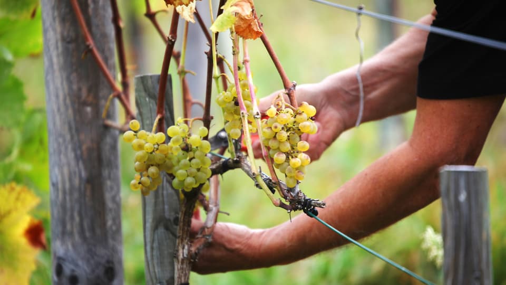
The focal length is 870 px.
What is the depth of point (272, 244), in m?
1.559
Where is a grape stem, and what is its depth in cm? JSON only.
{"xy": [244, 120], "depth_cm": 127.8}
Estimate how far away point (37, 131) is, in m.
2.083
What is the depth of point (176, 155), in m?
1.365
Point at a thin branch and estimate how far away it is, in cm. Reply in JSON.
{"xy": [166, 68], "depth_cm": 140.9}
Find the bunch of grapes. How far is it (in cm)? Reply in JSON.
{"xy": [169, 157], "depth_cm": 138.8}
